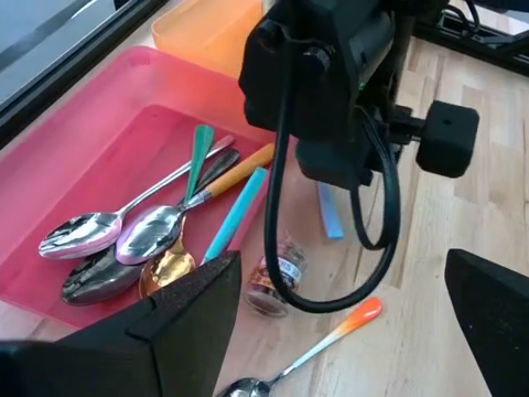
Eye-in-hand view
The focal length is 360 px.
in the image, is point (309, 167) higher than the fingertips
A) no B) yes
B) yes
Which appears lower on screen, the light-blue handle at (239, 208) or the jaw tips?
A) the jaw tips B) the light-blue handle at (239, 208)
A) the jaw tips
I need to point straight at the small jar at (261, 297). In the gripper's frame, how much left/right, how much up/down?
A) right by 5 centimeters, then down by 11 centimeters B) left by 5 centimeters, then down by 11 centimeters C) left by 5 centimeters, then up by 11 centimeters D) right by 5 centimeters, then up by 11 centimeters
B) left by 5 centimeters, then down by 11 centimeters
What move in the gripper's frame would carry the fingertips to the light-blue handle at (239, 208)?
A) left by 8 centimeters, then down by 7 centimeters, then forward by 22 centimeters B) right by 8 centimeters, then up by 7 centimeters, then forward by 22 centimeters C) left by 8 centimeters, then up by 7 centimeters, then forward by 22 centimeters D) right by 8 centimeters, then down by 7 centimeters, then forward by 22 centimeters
A) left by 8 centimeters, then down by 7 centimeters, then forward by 22 centimeters
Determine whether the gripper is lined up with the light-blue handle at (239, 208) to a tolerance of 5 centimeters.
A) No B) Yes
A) No
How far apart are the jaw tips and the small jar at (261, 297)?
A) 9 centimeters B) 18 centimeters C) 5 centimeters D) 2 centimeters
B) 18 centimeters
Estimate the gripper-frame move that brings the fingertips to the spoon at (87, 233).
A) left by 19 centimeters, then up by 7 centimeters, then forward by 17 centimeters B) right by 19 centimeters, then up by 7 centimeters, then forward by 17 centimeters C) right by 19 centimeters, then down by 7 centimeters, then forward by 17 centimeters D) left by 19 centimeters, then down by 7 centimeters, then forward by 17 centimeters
D) left by 19 centimeters, then down by 7 centimeters, then forward by 17 centimeters
